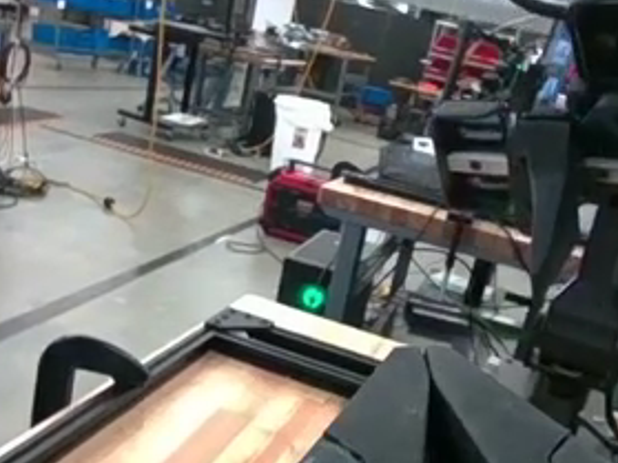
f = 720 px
Compute the norm of the vector from pixel (x=495, y=340) to pixel (x=111, y=435). Use meters. Round it. Answer: 2.3 m
Compare the depth of pixel (x=178, y=85) and pixel (x=111, y=435). Which is farther? Answer: pixel (x=178, y=85)
Which one is farther, camera-wise: pixel (x=258, y=58) or pixel (x=495, y=340)? Answer: pixel (x=258, y=58)
Find the distance between pixel (x=258, y=58) and pixel (x=233, y=89). Use meters. Round it. Answer: 0.4 m
